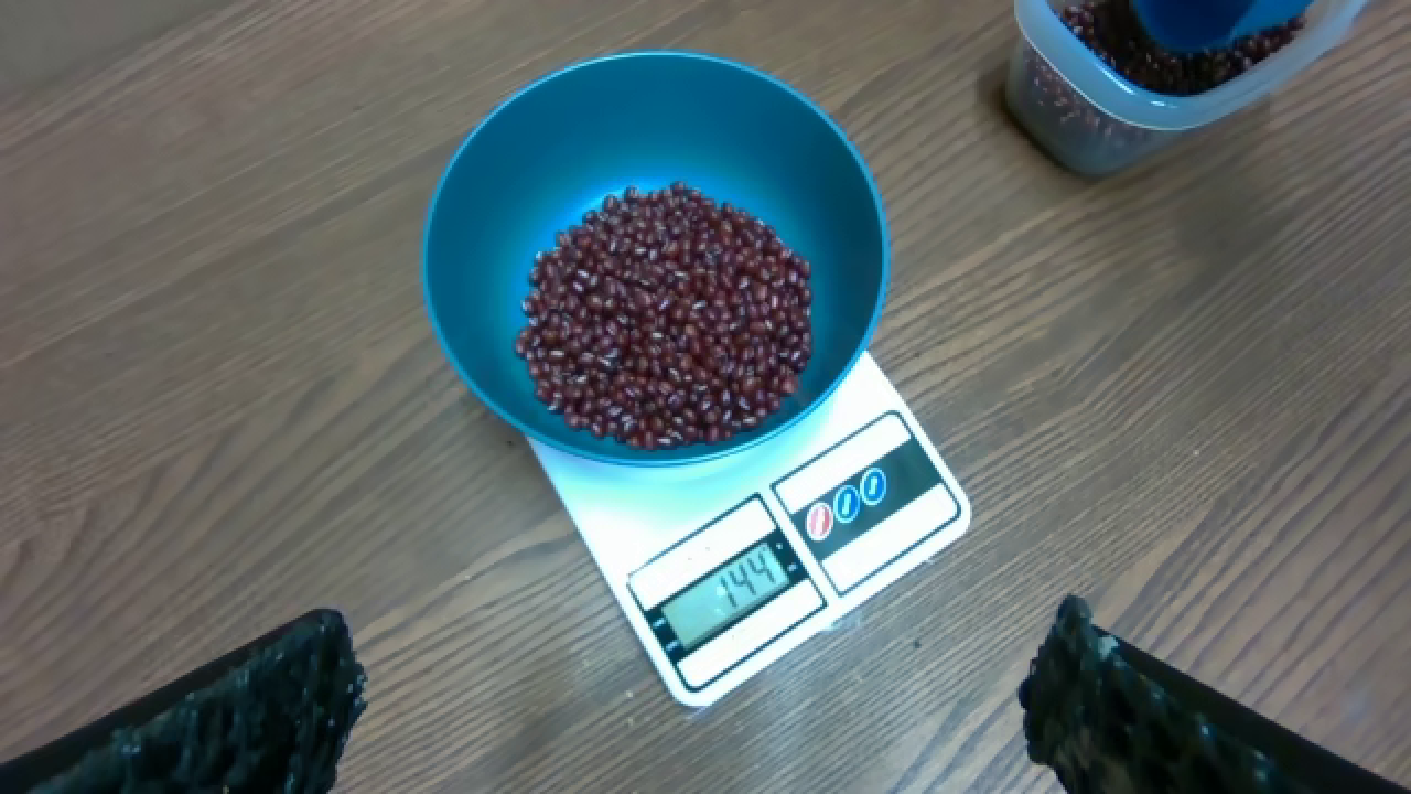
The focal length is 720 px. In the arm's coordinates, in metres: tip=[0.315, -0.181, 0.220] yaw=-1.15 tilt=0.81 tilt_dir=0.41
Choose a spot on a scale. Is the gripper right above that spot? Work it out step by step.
Scale: pixel (746, 543)
Where the gripper would land: (697, 659)
Gap right in the picture ~ 0.020 m
Gap up in the picture ~ 0.047 m
Picture right, in the arm's axes = (cos(yaw), sin(yaw)) = (cos(-1.15), sin(-1.15)) = (0.408, -0.913)
Picture up, in the arm's axes = (-sin(yaw), cos(yaw)) = (0.913, 0.408)
Move = gap right * picture right + gap up * picture up = 0.020 * (0.408, -0.913) + 0.047 * (0.913, 0.408) = (0.051, 0.001) m
New position = tip + move = (0.315, -0.181) + (0.051, 0.001) = (0.366, -0.180) m
Distance to move = sqrt(0.051**2 + 0.001**2) = 0.051 m
Lined up (within 0.02 m)? 0.051 >= 0.02, so no
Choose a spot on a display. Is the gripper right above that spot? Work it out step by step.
Display: pixel (728, 594)
Where the gripper would land: (697, 659)
Gap right in the picture ~ 0.013 m
Gap up in the picture ~ 0.026 m
Picture right, in the arm's axes = (cos(yaw), sin(yaw)) = (cos(-1.15), sin(-1.15)) = (0.408, -0.913)
Picture up, in the arm's axes = (-sin(yaw), cos(yaw)) = (0.913, 0.408)
Move = gap right * picture right + gap up * picture up = 0.013 * (0.408, -0.913) + 0.026 * (0.913, 0.408) = (0.029, -0.001) m
New position = tip + move = (0.315, -0.181) + (0.029, -0.001) = (0.344, -0.182) m
Distance to move = sqrt(0.029**2 + (-0.001)**2) = 0.029 m
Lined up (within 0.02 m)? 0.029 >= 0.02, so no
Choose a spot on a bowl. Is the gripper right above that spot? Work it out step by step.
Bowl: pixel (644, 120)
Where the gripper would land: (697, 659)
Gap right in the picture ~ -0.027 m
Gap up in the picture ~ 0.218 m
Picture right, in the arm's axes = (cos(yaw), sin(yaw)) = (cos(-1.15), sin(-1.15)) = (0.408, -0.913)
Picture up, in the arm's axes = (-sin(yaw), cos(yaw)) = (0.913, 0.408)
Move = gap right * picture right + gap up * picture up = -0.027 * (0.408, -0.913) + 0.218 * (0.913, 0.408) = (0.188, 0.114) m
New position = tip + move = (0.315, -0.181) + (0.188, 0.114) = (0.503, -0.067) m
Distance to move = sqrt(0.188**2 + 0.114**2) = 0.220 m
Lined up (within 0.02 m)? 0.220 >= 0.02, so no
